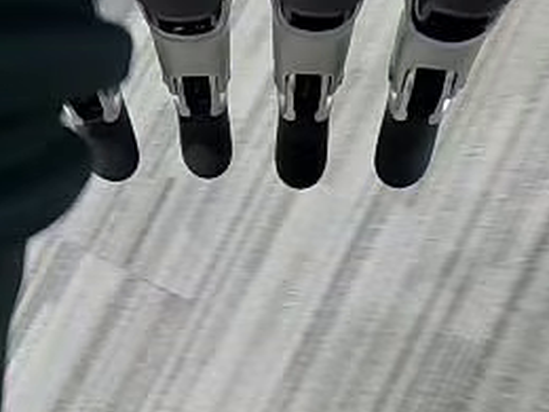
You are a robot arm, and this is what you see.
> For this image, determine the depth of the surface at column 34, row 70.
6.4 centimeters
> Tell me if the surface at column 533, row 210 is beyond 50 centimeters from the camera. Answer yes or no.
Yes
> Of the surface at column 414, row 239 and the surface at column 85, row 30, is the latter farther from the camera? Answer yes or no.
No
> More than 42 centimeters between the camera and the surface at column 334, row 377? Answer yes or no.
Yes
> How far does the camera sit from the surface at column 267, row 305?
68.7 centimeters
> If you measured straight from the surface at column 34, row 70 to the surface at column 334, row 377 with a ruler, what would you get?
59.3 centimeters
